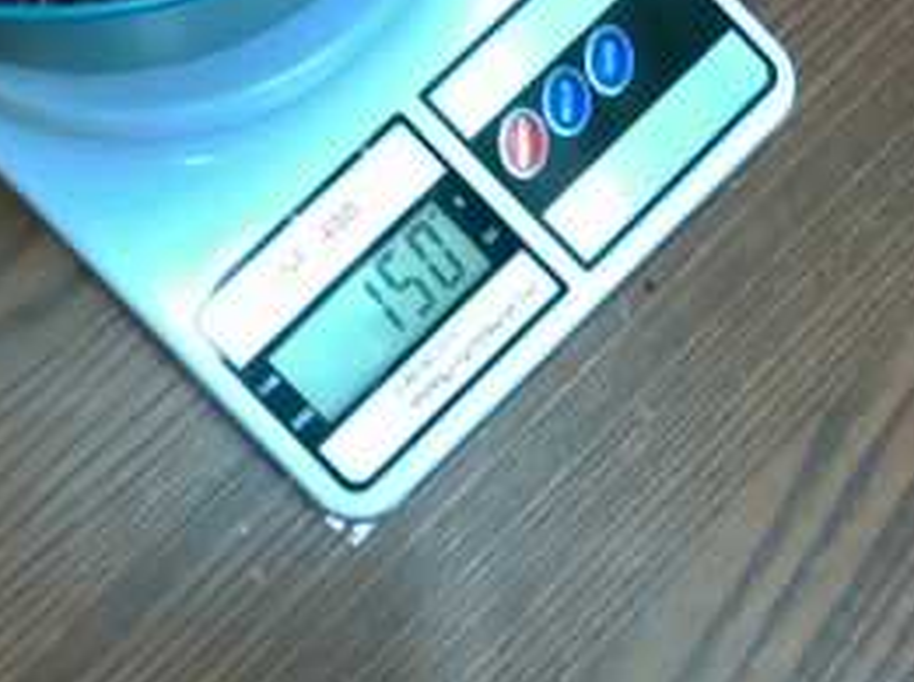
### How far does the display located at 404,288 extend at its longest in m? Just the number.
0.052

### Can the hand, opened 0.04 meters, get around the display located at 404,288? True or false?
True.

### If I'm looking through this camera, how far away is the scale located at 362,197 in m? Just the number.
0.255

### Depth of the display located at 404,288 from the viewer in m? Just the number.
0.255

### The scale located at 362,197 from the display located at 404,288, distance in m? Just the number.
0.022

